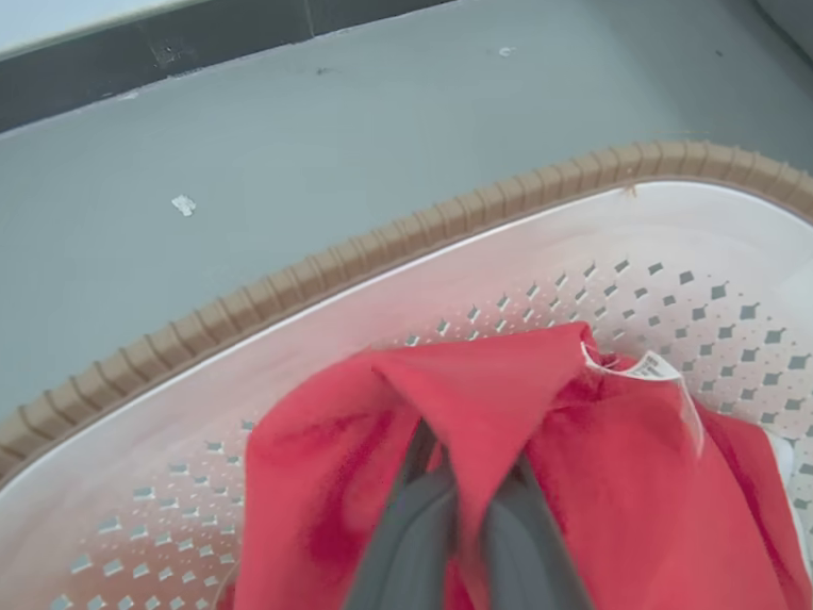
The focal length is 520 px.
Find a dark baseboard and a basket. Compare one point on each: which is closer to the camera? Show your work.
Dark baseboard: at (113, 60), depth: about 32.1 cm
Basket: at (326, 273), depth: about 13.2 cm
Compare the depths: 13.2 < 32.1
Closer: basket
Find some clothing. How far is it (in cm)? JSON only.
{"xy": [643, 495], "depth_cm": 15.4}
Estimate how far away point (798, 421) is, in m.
0.190
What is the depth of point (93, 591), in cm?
15.1
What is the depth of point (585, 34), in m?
0.390
